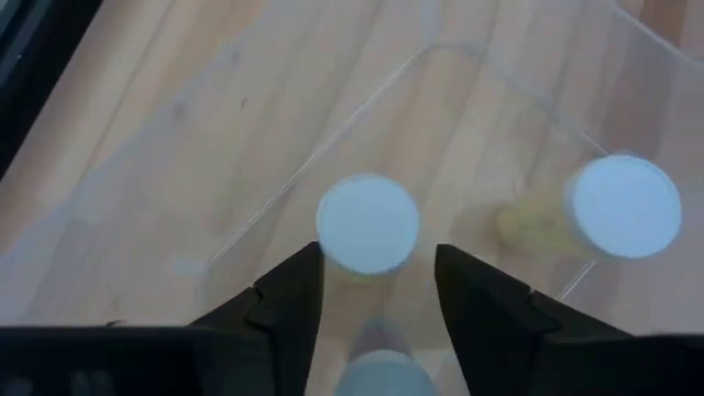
- How far do you reckon pixel (76, 273) is from pixel (430, 309)? I need it in centimeters. Leave out the unit.
= 15.2
- Camera distance of pixel (59, 251)? I need it in centimeters. Leave out the unit.
= 15.4
- In this picture, how far from the camera is pixel (430, 309)? I need it in centimeters. Leave out the unit.
= 14.4
- Give me the range from the camera to pixel (21, 31). I need it in centimeters. Leave out the unit.
= 15.8
- Depth estimate for pixel (334, 183), please. I need it in centimeters. Leave out the unit.
= 15.4
